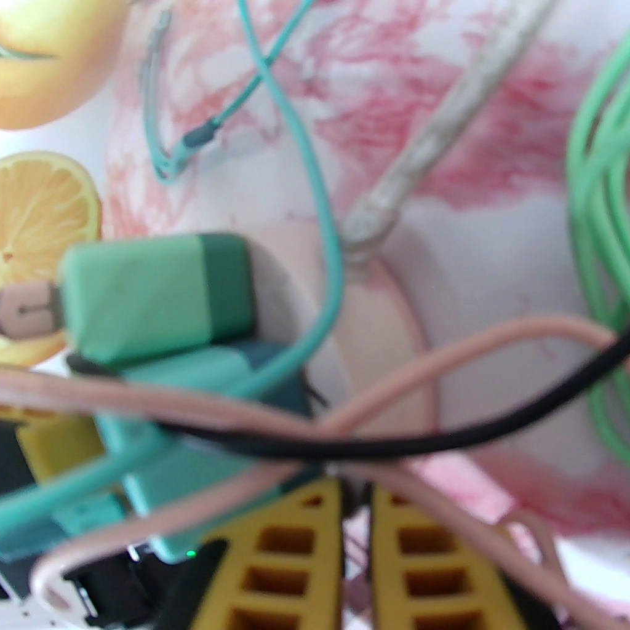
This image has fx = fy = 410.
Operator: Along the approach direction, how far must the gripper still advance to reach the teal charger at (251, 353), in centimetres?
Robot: 1.4 cm
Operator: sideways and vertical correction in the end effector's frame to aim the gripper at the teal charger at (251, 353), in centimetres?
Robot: Left by 2.5 cm; up by 3.5 cm
